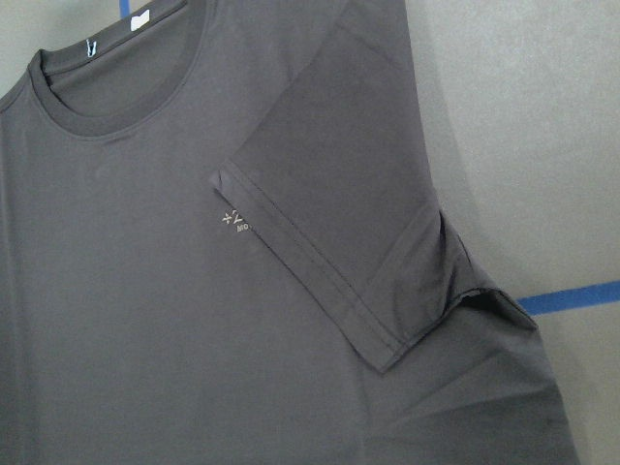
Estimate depth: the spot at pixel 362,410. Roughly is fine. Tell me briefly. Relative to the camera, the spot at pixel 362,410 sits at a depth of 26 cm.
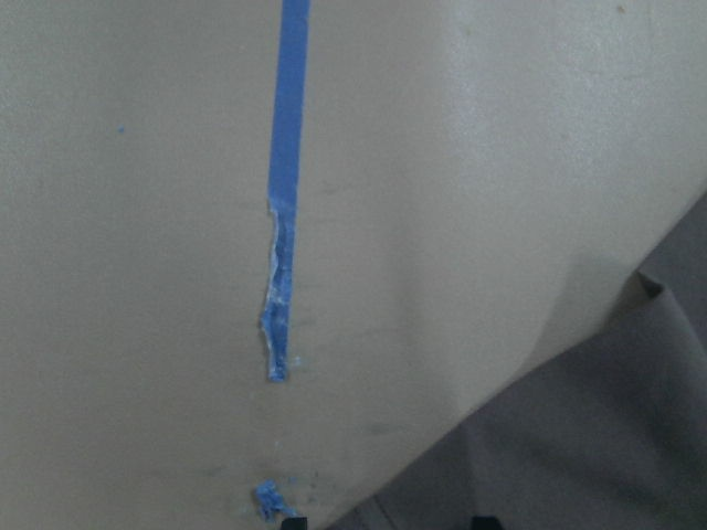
Estimate depth: the spot at pixel 170,30. Roughly is fine. Tell me briefly. Relative to the camera, the spot at pixel 170,30 sits at a depth of 18 cm.
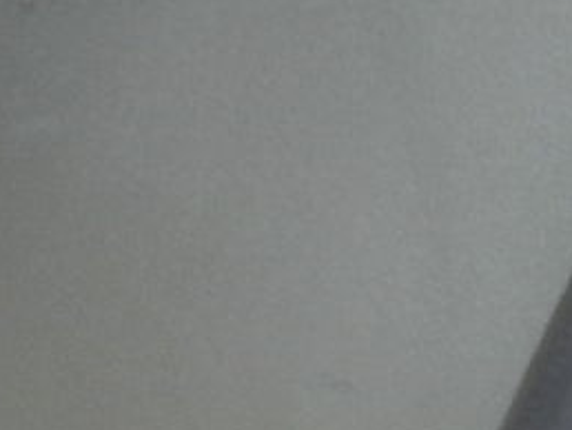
Estimate depth: the spot at pixel 23,156. Roughly is fine. Tell me briefly. Relative to the camera, the spot at pixel 23,156 sits at a depth of 17 cm.
